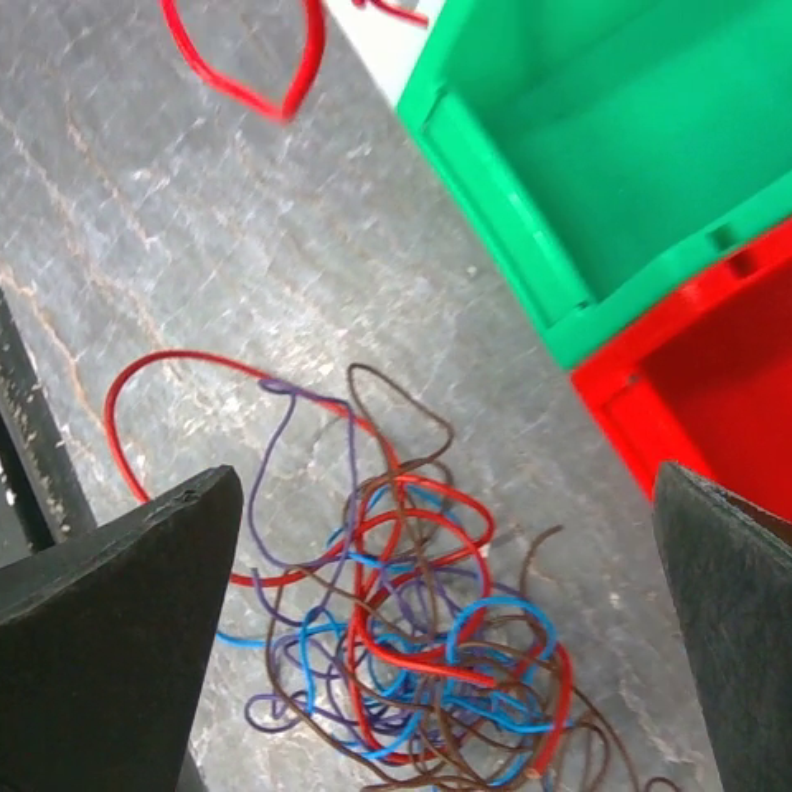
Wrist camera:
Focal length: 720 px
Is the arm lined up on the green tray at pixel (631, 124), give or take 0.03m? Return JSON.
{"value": false}
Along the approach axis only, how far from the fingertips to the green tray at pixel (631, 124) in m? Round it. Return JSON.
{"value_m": 0.18}
